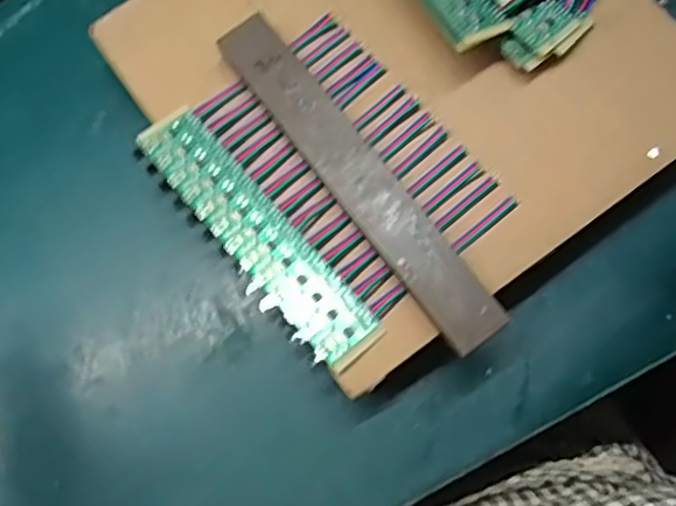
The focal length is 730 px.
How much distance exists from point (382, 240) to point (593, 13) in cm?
17.5

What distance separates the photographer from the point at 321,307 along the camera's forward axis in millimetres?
367

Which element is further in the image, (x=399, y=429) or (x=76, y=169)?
(x=76, y=169)

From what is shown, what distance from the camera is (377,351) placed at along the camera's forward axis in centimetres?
36.4

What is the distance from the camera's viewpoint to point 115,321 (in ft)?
1.361

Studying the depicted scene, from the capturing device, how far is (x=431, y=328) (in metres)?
0.364

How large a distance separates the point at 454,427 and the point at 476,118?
0.543 ft

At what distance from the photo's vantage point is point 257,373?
403 mm

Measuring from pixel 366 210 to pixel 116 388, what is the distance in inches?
6.81

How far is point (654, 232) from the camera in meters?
0.413

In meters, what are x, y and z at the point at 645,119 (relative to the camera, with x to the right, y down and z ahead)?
(0.163, -0.071, 0.385)

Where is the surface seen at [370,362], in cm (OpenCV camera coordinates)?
(1.6, 5.4, 36.4)

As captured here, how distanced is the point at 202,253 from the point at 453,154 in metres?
0.151

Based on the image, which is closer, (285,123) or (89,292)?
(285,123)

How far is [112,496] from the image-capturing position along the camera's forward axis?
400 millimetres

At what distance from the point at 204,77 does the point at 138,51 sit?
0.041m

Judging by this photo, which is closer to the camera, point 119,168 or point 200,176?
point 200,176

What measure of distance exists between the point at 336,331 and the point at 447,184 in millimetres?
100

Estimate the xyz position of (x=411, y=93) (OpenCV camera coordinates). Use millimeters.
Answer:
(40, -86, 394)

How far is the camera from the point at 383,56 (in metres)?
0.400

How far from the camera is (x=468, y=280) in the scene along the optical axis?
355 mm
